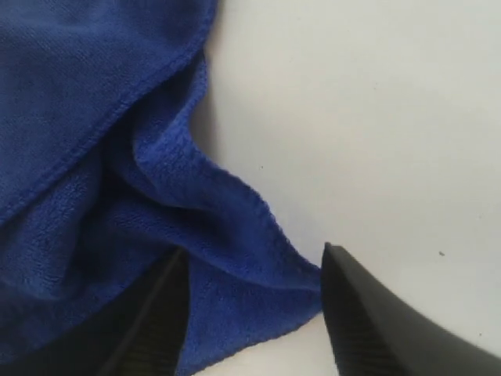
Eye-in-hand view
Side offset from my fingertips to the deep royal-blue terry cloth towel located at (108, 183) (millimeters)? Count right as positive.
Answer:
-59
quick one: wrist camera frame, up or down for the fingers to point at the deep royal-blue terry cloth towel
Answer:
up
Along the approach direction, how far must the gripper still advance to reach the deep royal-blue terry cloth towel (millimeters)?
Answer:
45
